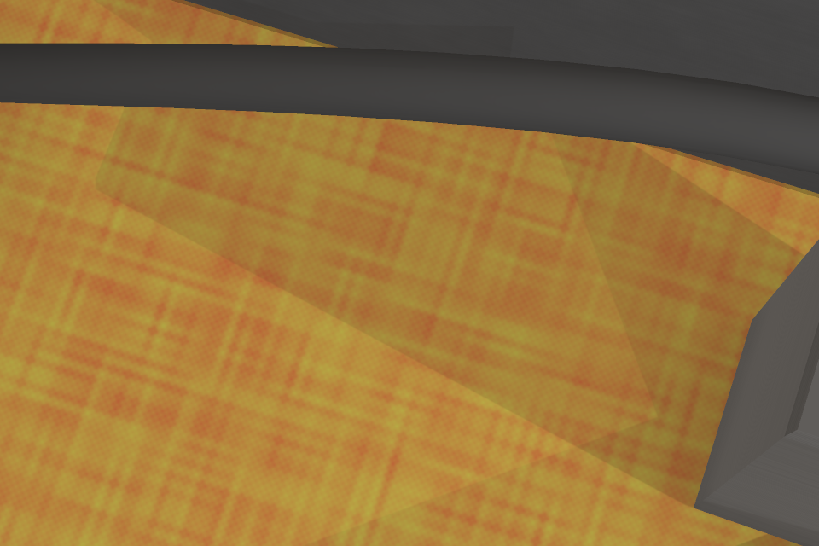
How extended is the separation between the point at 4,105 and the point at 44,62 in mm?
151

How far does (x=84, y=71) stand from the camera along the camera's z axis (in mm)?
385

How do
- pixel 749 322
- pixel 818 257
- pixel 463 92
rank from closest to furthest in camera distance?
1. pixel 463 92
2. pixel 818 257
3. pixel 749 322

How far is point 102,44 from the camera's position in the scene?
389 millimetres

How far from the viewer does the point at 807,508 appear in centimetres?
44.8

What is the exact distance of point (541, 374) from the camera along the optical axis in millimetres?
517

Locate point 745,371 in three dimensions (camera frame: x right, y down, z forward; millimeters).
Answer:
(94, 27, 492)

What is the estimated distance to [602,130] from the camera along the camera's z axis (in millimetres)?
332

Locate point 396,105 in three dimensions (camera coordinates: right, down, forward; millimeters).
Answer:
(-3, -33, 347)

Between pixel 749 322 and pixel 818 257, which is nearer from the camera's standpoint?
pixel 818 257

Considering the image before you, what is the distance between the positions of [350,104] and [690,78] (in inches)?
2.69

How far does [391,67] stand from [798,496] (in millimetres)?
165

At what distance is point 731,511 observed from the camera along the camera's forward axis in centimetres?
48.9

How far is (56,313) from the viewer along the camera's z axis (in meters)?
0.522

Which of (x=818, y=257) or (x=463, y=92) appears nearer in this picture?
(x=463, y=92)

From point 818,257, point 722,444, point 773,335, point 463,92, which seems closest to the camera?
point 463,92

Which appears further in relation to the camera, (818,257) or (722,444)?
(722,444)

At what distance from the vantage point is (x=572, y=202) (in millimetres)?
530

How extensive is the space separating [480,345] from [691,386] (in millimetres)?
63

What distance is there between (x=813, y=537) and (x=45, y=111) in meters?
0.258

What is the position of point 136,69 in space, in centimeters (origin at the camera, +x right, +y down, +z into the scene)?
(-5.8, -4.3, 37.7)

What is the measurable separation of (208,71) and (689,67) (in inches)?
21.24

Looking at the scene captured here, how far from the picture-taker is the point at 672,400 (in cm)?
51.5
